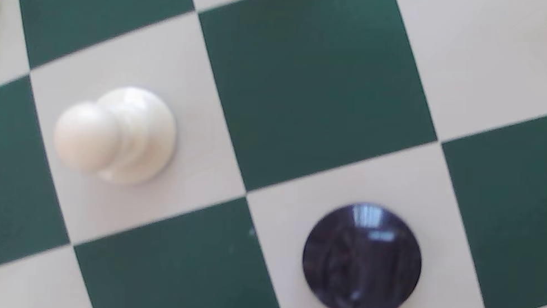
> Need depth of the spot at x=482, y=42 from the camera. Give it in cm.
12.5 centimeters.
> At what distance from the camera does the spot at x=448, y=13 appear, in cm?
12.5 centimeters.
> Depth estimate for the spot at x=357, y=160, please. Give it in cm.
12.7 centimeters.
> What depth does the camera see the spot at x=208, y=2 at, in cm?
12.9 centimeters.
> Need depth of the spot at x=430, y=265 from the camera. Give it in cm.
12.6 centimeters.
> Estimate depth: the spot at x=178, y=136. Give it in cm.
12.9 centimeters.
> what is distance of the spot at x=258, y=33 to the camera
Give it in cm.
12.8 centimeters.
